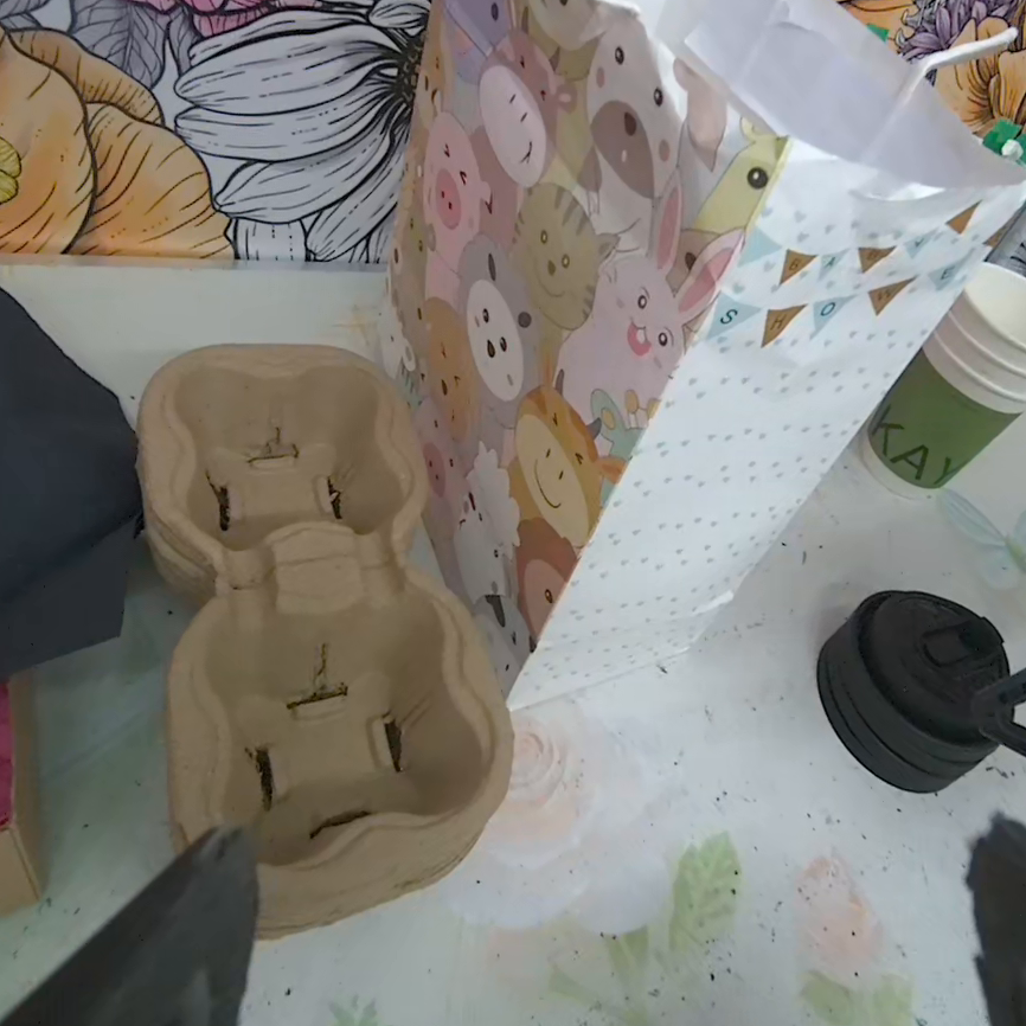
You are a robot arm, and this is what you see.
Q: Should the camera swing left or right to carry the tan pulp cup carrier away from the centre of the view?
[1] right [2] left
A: 1
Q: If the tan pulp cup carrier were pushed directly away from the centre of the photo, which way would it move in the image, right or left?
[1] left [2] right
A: 1
